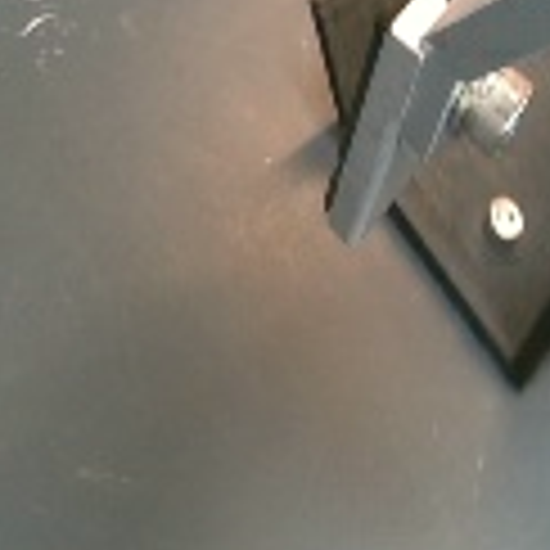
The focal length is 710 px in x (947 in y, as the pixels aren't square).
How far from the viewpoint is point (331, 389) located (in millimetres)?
224

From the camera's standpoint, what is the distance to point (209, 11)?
275mm

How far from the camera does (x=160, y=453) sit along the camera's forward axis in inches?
8.33

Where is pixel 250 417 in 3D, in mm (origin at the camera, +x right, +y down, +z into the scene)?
(-8, 31, 218)

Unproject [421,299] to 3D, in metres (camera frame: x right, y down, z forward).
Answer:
(0.045, 0.005, 0.237)

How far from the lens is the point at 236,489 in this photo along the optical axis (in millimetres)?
210

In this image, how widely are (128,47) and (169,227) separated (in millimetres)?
64

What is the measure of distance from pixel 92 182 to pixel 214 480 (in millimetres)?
89

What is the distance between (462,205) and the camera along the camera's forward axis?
24.2cm

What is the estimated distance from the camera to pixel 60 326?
0.223m

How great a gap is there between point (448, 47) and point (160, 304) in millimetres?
140

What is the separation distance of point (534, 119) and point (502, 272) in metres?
0.049

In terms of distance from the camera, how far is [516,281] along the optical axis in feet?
0.768

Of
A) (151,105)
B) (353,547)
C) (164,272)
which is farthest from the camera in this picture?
(151,105)

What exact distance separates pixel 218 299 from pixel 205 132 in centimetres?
5.1

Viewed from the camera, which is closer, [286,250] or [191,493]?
[191,493]

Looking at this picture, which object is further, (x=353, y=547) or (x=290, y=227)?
(x=290, y=227)

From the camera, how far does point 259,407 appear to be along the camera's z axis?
0.219m

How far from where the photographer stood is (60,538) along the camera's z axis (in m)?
0.200

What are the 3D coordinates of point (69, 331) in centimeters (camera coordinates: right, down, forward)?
(-6.6, 1.4, 22.2)

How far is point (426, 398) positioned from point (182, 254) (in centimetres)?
8.2

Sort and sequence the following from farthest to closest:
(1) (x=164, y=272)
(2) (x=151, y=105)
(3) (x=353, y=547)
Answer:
(2) (x=151, y=105), (1) (x=164, y=272), (3) (x=353, y=547)

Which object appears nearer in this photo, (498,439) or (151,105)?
(498,439)
